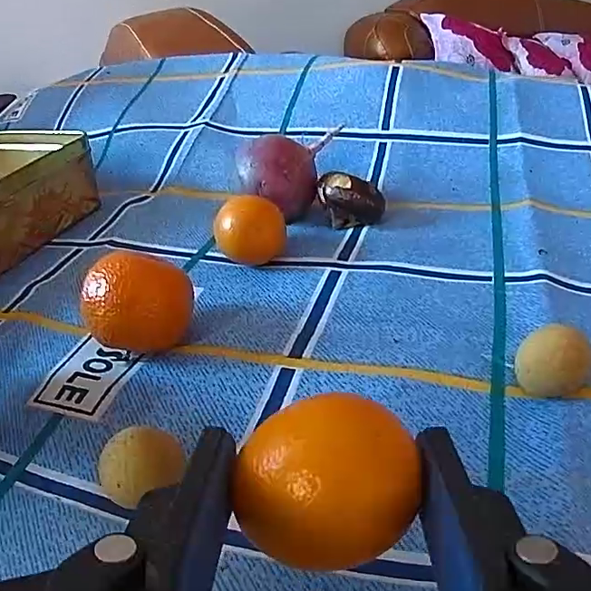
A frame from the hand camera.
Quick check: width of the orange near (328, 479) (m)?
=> 0.036m, roughly.
